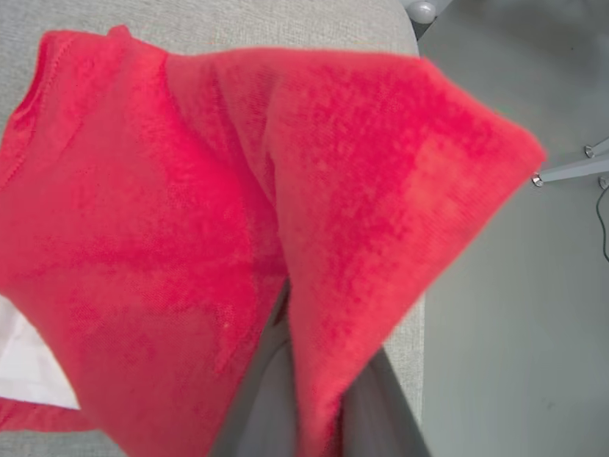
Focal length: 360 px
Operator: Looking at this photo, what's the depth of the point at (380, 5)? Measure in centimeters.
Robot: Maybe 31.5 centimeters.
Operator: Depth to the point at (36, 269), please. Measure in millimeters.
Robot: 159 millimeters.
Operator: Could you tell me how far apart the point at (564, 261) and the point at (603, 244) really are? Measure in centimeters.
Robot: My estimate is 17.1 centimeters.
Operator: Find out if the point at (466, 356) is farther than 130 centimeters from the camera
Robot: No
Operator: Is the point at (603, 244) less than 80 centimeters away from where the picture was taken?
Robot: No
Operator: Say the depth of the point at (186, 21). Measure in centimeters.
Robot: Around 23.1 centimeters.
